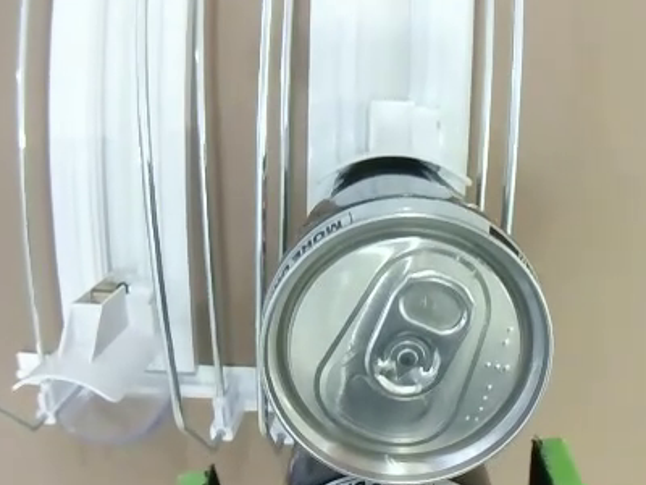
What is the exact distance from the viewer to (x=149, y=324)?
249 mm

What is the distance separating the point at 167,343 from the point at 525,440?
17.7 centimetres

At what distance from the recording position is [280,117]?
0.24 meters

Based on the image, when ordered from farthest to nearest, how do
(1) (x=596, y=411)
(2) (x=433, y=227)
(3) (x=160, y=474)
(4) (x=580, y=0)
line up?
(3) (x=160, y=474), (1) (x=596, y=411), (4) (x=580, y=0), (2) (x=433, y=227)

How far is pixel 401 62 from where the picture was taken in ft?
0.74

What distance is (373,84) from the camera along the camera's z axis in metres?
0.23

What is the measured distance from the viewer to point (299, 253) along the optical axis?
0.10 meters

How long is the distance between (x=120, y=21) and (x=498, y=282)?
206 mm

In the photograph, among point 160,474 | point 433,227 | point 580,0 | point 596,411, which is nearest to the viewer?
point 433,227

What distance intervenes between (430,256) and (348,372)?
1.03 inches

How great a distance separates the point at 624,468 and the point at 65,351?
0.28 metres

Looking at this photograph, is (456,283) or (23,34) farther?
(23,34)

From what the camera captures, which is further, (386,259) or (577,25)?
(577,25)

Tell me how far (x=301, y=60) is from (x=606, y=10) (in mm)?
133

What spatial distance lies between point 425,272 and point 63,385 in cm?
21.6

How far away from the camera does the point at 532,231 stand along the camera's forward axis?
241mm

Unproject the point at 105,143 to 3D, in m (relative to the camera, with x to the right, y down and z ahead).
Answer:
(-0.095, -0.045, 0.243)

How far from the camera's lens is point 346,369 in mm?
105

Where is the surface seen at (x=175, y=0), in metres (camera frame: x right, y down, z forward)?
(-0.063, -0.103, 0.229)

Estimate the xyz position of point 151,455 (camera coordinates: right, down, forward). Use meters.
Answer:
(-0.090, 0.107, 0.279)

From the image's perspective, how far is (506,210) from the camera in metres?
0.24

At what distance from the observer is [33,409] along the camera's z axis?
28.0 cm

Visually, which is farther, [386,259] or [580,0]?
[580,0]
